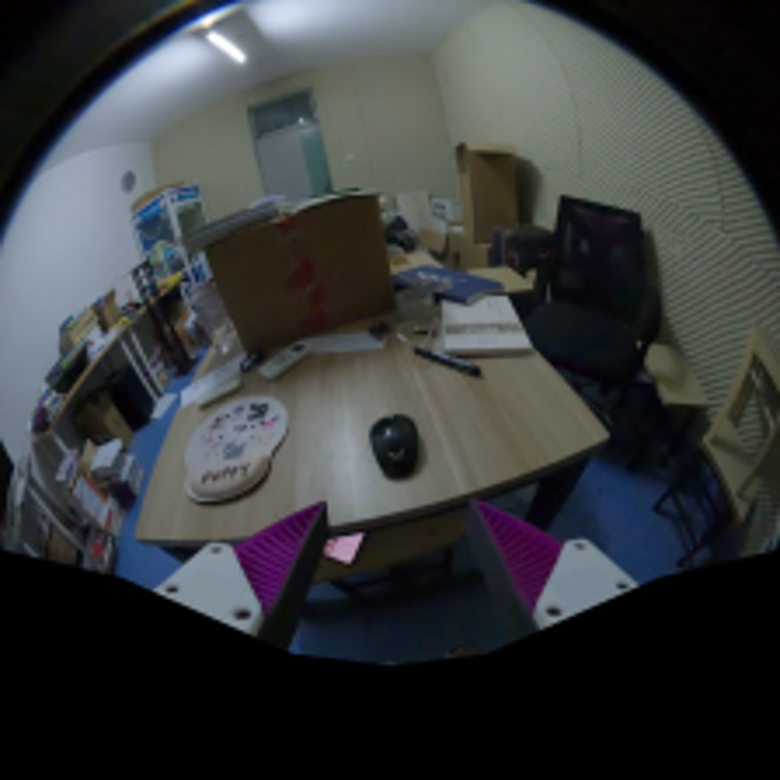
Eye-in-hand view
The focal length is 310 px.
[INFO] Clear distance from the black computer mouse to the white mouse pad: 0.16 metres
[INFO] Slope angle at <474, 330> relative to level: 1 degree
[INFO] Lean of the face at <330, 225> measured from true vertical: 1 degree
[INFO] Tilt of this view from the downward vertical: 51 degrees
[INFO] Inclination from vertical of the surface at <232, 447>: 89 degrees
